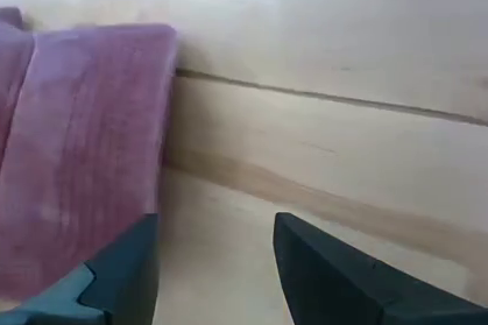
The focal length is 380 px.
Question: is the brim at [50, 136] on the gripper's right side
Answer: no

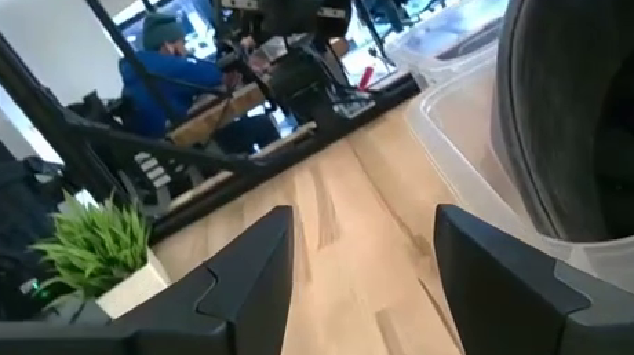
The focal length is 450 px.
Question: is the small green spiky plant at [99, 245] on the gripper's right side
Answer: no

